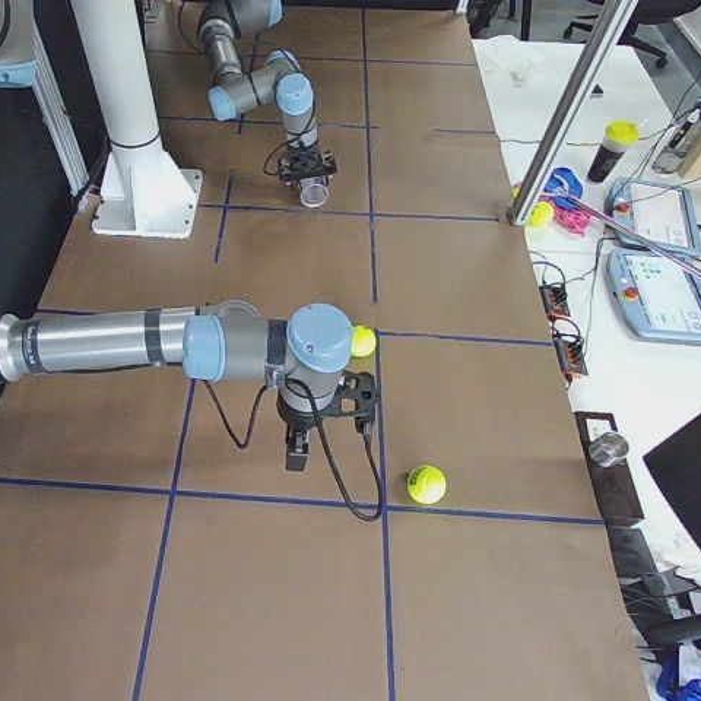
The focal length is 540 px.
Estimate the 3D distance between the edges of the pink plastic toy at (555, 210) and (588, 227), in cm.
10.4
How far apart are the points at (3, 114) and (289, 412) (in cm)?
98.8
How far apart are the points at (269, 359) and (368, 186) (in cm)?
106.7
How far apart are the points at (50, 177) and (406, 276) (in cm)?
99.5
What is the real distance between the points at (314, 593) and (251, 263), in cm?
77.3
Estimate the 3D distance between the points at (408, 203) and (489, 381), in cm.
57.8
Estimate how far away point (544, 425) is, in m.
1.10
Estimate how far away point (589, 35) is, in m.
1.07
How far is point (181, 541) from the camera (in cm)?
97.2
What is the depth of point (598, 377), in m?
1.29
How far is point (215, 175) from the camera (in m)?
1.56
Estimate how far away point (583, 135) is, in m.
1.85
